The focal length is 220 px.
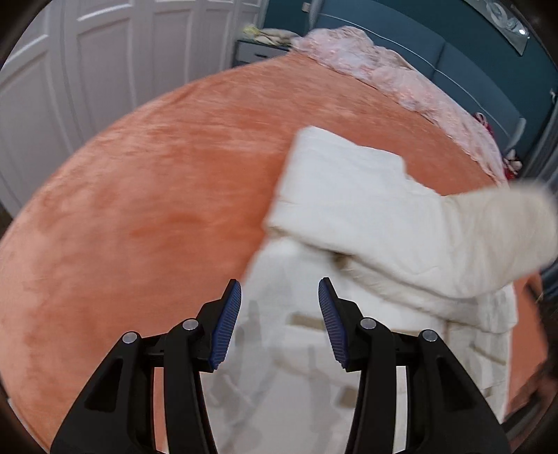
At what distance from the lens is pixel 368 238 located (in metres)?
0.192

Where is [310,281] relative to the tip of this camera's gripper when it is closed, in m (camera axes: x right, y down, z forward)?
(0.027, 0.011, 0.045)

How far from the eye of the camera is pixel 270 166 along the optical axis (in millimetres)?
278

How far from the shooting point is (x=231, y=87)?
0.410 metres

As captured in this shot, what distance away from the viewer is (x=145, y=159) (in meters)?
0.232

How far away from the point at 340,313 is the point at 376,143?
44.1cm

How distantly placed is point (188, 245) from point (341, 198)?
0.160 meters

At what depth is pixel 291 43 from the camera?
105.3cm

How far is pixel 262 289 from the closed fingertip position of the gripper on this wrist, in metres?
0.034

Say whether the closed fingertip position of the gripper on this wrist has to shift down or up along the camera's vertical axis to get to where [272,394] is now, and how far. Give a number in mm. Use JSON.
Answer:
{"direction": "down", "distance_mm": 80}

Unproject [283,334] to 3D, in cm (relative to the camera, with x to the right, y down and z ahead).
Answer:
(0.3, 7.9, 14.5)

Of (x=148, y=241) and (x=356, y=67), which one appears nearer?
(x=148, y=241)

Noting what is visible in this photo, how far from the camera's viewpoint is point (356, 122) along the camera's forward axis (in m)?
0.457

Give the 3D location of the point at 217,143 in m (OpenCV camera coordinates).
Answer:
(-0.088, -0.119, 0.281)

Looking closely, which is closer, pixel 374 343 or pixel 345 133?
pixel 374 343

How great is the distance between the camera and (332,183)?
231 millimetres

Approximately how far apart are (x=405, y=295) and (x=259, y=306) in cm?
14.5

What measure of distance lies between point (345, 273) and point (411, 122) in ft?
2.648

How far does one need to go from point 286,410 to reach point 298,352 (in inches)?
1.86

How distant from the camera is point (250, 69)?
1.762 feet

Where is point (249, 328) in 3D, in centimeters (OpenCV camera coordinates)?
(-2.1, 7.2, 14.1)

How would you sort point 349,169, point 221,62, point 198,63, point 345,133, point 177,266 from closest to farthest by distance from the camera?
point 177,266, point 349,169, point 345,133, point 198,63, point 221,62

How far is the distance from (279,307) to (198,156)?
0.692 feet

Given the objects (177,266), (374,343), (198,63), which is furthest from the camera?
(198,63)

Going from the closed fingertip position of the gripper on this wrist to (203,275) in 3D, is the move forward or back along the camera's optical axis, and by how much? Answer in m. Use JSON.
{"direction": "forward", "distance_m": 0.046}

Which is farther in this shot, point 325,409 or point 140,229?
point 140,229

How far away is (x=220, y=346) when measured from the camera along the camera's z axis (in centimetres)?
7.2
